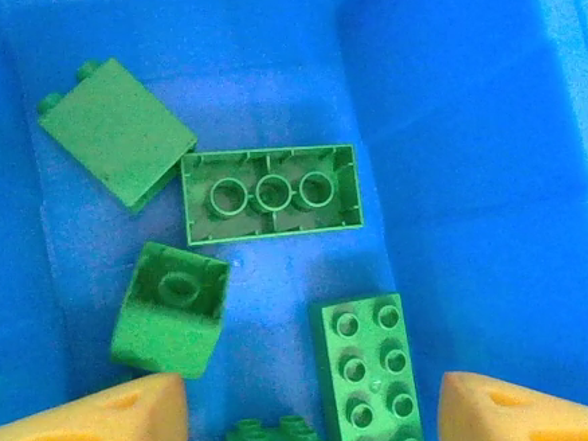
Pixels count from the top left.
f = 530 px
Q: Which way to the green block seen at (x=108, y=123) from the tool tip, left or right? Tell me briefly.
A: Left for the green block seen at (x=108, y=123).
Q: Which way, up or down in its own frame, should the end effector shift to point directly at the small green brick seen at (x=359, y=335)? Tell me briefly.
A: Shift down.
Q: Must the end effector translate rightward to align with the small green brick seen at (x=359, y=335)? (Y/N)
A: Y
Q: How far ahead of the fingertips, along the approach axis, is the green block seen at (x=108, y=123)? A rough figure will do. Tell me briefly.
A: Roughly 4 in ahead of the tips.
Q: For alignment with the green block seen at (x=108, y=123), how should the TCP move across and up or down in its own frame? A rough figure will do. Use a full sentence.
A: Move the gripper 2 in to the left and 1 in up.
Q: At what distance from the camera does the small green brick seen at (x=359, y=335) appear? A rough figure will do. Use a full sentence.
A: The camera is 8 in from the small green brick seen at (x=359, y=335).
